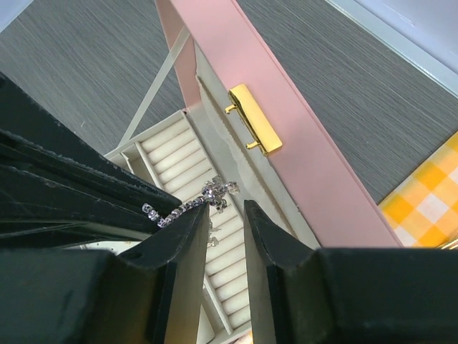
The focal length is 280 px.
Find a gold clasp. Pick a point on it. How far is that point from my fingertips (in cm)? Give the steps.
Where the fingertips would meet: at (224, 205), depth ≈ 14.9 cm
Gold clasp: at (254, 118), depth ≈ 11.3 cm
Ahead = object depth − fingertip depth = 11.3 − 14.9 = -3.6 cm
Right of the fingertips ≈ 1.3 cm
Down from the fingertips ≈ -3.9 cm
Total distance = √(ahead² + right² + down²) = √((-3.6)² + 1.3² + (-3.9)²) = 5.5 cm
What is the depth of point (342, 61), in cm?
36.4
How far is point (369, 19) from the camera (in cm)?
37.3
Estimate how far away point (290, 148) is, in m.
0.113
